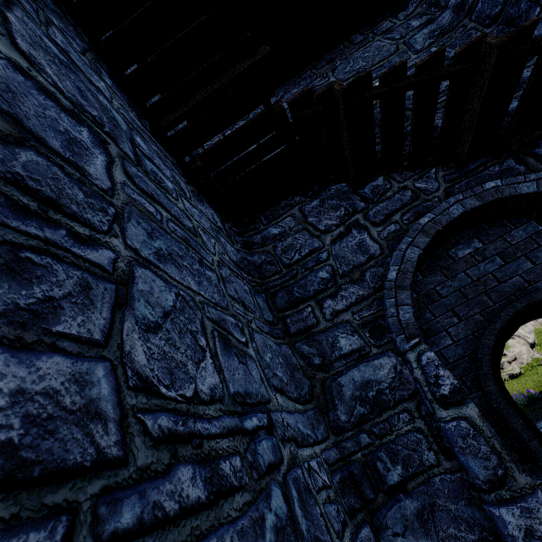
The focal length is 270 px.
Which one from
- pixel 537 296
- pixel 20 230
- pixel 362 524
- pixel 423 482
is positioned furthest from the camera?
pixel 537 296

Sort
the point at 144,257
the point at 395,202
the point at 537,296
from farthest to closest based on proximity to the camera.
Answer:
the point at 395,202 > the point at 537,296 > the point at 144,257

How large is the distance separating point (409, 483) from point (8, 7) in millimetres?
5253

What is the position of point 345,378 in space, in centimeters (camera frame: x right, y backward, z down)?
(94, -344, 136)

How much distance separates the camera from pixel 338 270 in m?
4.08

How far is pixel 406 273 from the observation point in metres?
3.60

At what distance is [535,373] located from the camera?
1617 cm

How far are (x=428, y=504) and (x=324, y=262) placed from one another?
297 cm

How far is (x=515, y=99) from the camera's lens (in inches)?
164

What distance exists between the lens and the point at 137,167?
244cm

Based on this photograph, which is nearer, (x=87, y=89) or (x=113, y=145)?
(x=113, y=145)

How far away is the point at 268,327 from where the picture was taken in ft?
11.7

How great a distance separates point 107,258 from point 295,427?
2154 mm

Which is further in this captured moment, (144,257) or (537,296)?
(537,296)

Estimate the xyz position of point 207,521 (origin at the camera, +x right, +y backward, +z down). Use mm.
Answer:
(-251, -1078, 996)

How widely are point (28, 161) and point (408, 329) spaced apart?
3.71 m

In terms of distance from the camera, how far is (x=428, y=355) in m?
3.07

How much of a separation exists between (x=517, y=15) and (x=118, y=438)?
7.58 m

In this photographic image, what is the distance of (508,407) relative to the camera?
3.03 m

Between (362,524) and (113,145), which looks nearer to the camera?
(113,145)

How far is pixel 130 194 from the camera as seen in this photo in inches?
79.7

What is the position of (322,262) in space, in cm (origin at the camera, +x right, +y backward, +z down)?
(80, -423, -14)

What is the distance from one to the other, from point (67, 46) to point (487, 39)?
402 centimetres
